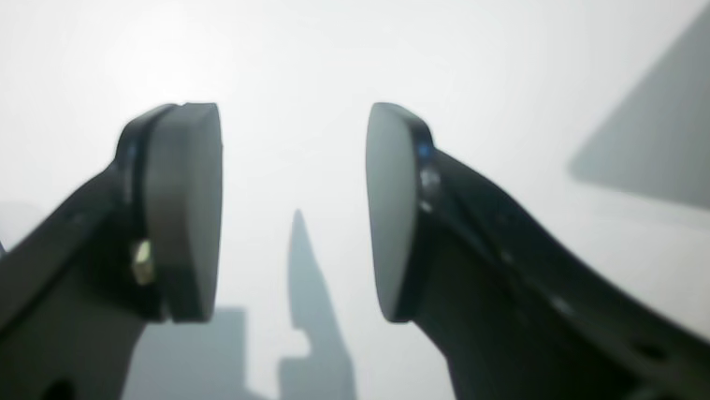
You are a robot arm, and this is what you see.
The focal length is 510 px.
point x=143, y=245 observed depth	82 mm
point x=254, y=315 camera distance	218 mm
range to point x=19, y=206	185 mm
